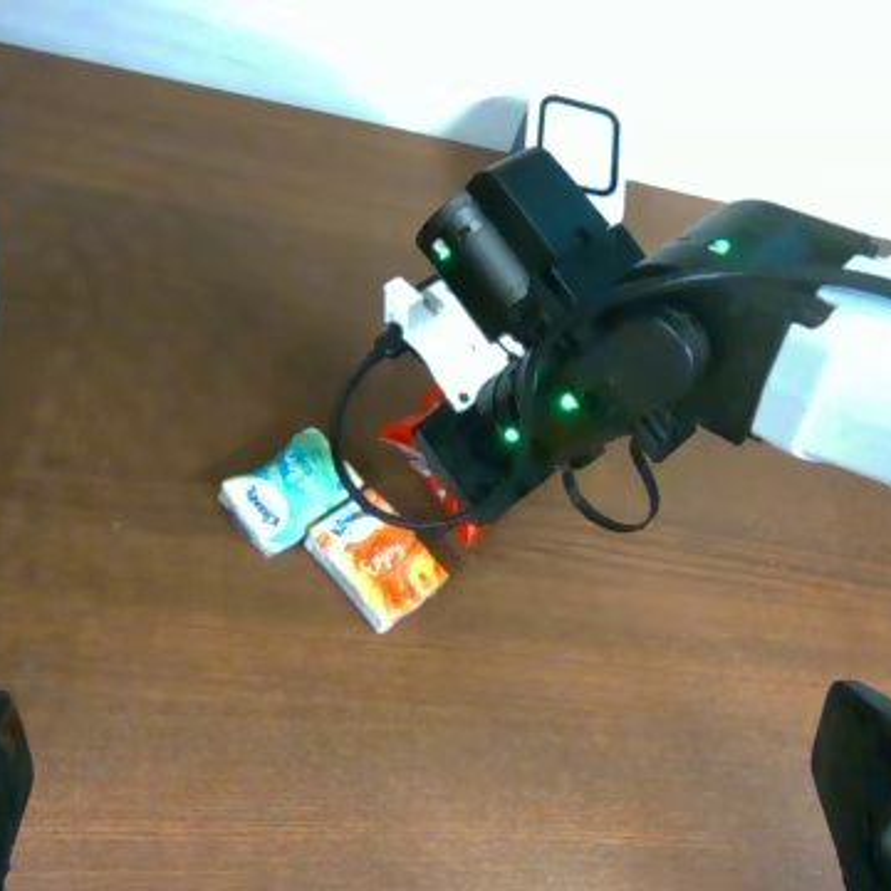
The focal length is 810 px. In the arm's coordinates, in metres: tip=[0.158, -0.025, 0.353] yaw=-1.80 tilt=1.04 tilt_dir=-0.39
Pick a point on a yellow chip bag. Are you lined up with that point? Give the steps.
Yellow chip bag: at (372, 555)
Where the gripper would land if lowered vertically: below the image
Error right in the image ≈ 0.058 m
Error up in the image ≈ 0.179 m
Image right, in the arm's axes = (cos(yaw), sin(yaw)) = (cos(-1.80), sin(-1.80)) = (-0.227, -0.974)
Image up, in the arm's axes = (-sin(yaw), cos(yaw)) = (0.974, -0.227)
Move = error right × image right + error up × image up = 0.058 × (-0.227, -0.974) + 0.179 × (0.974, -0.227) = (0.161, -0.097) m
Target = tip + move = (0.158, -0.025) + (0.161, -0.097) = (0.319, -0.122) m
Length of the move = √(0.161² + (-0.097)²) = 0.188 m
Lined up (within 0.02 m)? 0.188 ≥ 0.02, so no
